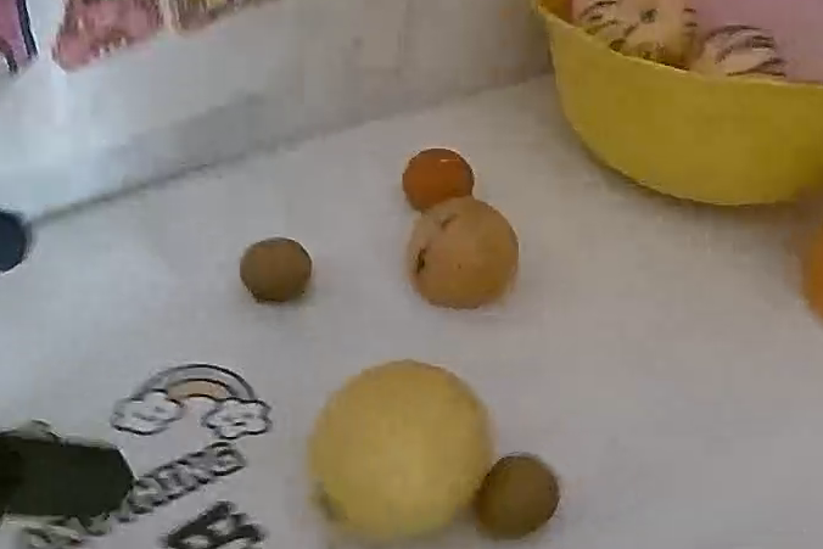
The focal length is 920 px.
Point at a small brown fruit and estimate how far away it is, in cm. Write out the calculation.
Pixel: (518, 493)
Endpoints: (489, 537), (544, 461)
Span in the image = √((544 − 489)² + (537 − 461)²) = 94 px
Actual span ≈ 3.1 cm
Distance = focal length × actual span / span in the image = 920 × 3.1 / 94 = 30.3 cm
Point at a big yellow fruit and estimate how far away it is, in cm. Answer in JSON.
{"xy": [402, 448], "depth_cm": 27.0}
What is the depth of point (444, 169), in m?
0.41
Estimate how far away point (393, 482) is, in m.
0.27
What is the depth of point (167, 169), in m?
0.41
